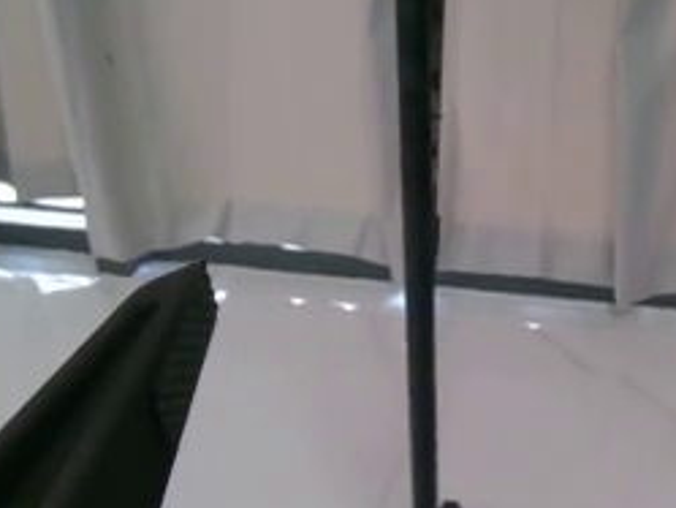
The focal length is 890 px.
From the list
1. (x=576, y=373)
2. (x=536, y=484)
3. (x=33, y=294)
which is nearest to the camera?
(x=536, y=484)

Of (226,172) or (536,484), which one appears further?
(226,172)

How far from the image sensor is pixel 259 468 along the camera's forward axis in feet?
3.974

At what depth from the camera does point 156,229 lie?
5.726 feet

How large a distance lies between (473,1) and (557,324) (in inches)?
22.05

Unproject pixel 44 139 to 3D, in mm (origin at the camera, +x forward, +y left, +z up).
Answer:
(1738, 526, 205)

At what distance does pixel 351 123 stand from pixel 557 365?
552 mm

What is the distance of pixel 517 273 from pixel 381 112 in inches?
14.80

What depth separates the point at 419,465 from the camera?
2.190 ft

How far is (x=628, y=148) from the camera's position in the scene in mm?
1412

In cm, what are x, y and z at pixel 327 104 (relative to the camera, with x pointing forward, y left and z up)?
(156.8, 1.0, 25.6)

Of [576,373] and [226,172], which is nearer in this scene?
[576,373]

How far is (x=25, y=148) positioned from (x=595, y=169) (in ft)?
3.465

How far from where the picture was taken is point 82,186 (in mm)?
1650

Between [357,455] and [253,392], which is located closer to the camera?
[357,455]

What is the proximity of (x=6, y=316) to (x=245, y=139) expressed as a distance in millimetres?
514

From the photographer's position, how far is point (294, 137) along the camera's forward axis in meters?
1.625

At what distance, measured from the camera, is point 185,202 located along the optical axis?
1.749 meters

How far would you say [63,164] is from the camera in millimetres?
1752

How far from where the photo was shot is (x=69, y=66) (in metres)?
1.543

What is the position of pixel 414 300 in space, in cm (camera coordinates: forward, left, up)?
(59.7, -5.4, -3.2)

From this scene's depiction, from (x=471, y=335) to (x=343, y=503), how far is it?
45.7cm

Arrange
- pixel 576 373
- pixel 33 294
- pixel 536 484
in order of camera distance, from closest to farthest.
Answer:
pixel 536 484 < pixel 576 373 < pixel 33 294
